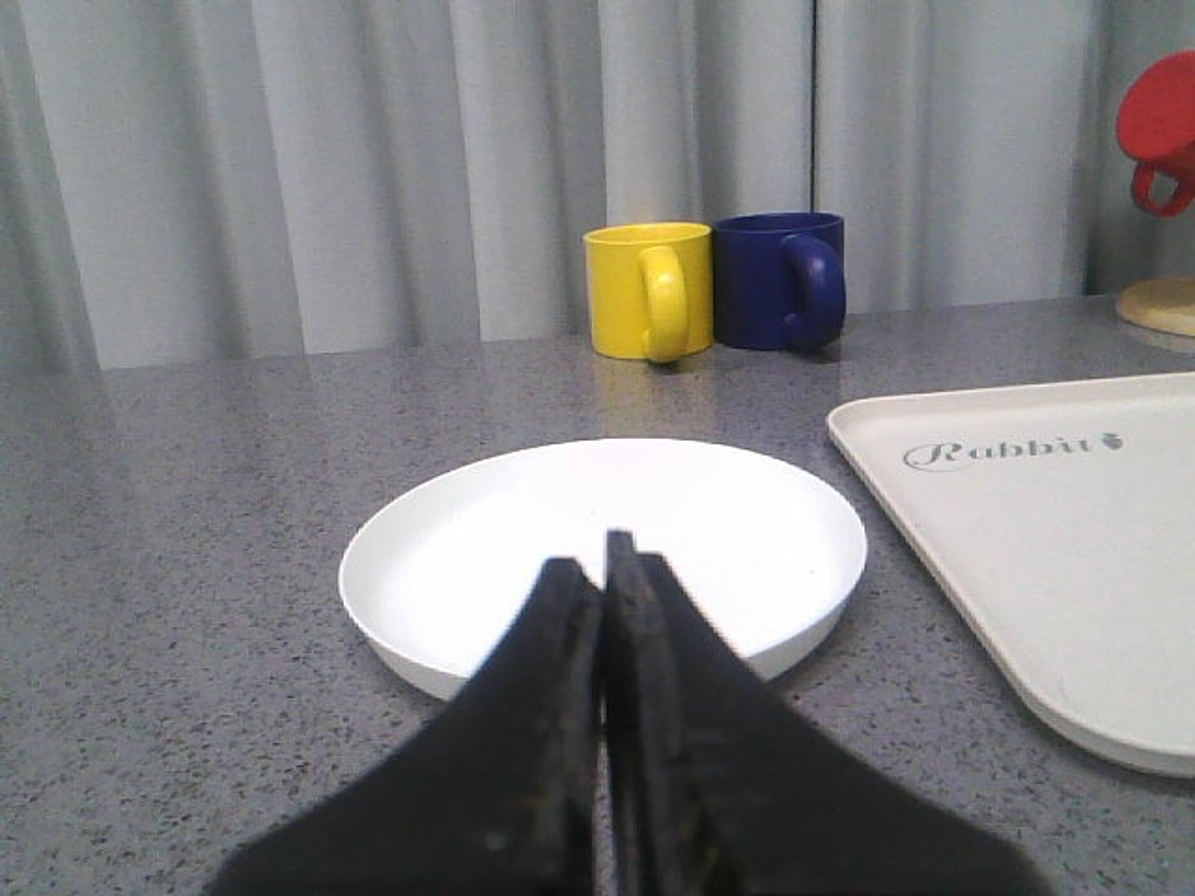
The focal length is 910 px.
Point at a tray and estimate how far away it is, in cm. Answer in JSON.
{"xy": [1042, 499], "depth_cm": 36.7}
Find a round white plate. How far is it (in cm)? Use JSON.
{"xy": [766, 546], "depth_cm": 34.9}
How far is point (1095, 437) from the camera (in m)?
0.422
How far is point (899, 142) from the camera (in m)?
0.663
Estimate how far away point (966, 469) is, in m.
0.401
